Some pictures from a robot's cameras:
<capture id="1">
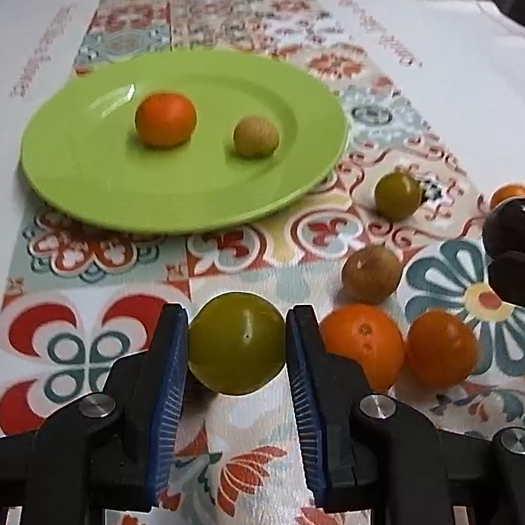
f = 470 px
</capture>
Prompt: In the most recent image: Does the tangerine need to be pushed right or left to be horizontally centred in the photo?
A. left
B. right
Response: A. left

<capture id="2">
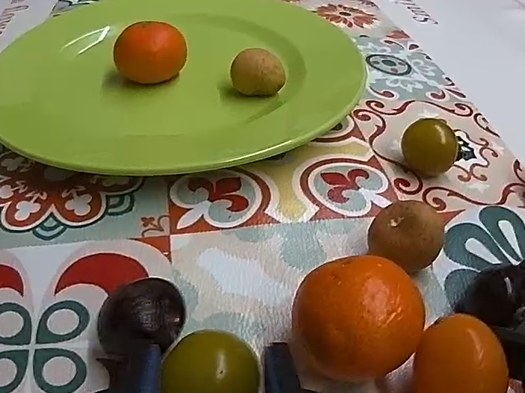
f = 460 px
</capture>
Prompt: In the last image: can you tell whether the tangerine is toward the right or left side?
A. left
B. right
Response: A. left

